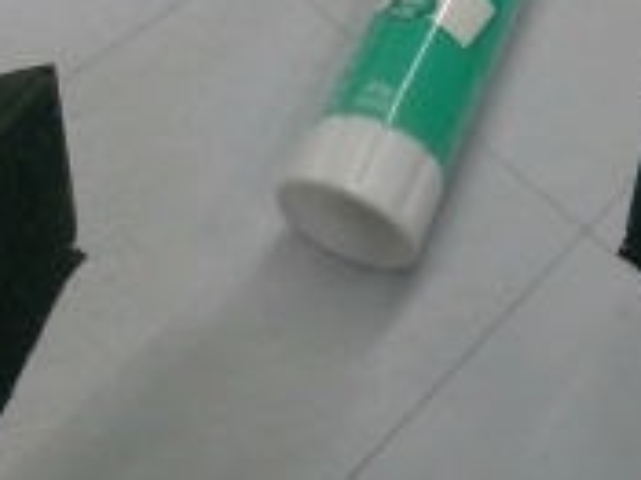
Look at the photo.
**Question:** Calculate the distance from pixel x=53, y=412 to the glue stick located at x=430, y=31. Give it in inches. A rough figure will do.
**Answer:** 3

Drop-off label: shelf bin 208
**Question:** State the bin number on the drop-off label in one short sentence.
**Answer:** The drop-off label says bin 208.

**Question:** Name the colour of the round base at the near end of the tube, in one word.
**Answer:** White

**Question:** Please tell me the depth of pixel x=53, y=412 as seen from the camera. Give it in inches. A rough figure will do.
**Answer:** 5

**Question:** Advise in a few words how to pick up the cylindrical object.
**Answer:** Grip gently across its sides

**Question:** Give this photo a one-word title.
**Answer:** Tube

